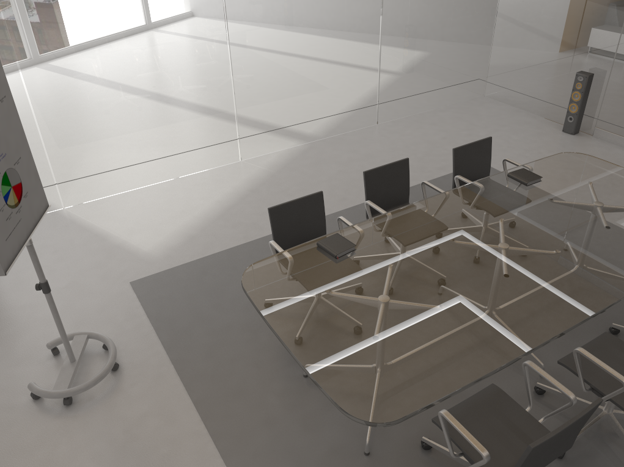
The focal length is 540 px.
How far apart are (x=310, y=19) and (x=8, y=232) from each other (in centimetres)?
401

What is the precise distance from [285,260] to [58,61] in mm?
2949

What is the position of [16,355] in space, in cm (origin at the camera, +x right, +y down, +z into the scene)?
(-196, 81, 359)

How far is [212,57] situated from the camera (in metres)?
5.30

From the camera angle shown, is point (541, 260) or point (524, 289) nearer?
point (524, 289)

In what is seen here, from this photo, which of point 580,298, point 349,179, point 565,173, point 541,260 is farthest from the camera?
point 349,179

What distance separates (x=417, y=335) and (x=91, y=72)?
12.5ft

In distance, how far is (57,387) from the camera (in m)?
3.21

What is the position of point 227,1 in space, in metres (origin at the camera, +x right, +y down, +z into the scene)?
(-0.80, -2.20, 5.13)

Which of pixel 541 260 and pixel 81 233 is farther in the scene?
pixel 81 233

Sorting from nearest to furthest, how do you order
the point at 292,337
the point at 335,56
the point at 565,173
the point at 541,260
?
the point at 292,337 < the point at 541,260 < the point at 565,173 < the point at 335,56

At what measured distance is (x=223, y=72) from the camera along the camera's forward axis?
17.8 ft

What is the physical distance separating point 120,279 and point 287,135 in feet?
8.93

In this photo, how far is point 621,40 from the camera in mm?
5727

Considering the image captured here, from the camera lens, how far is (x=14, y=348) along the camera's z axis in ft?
12.0

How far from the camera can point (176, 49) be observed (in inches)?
200

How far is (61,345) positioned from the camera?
366cm

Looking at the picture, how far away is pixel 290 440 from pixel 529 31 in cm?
586

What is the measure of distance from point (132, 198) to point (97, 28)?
1581 millimetres

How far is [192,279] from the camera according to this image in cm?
422

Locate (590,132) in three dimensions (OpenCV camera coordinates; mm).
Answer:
(3264, -1191, 6363)

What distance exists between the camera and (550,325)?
2.67m

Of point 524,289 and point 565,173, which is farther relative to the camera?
point 565,173
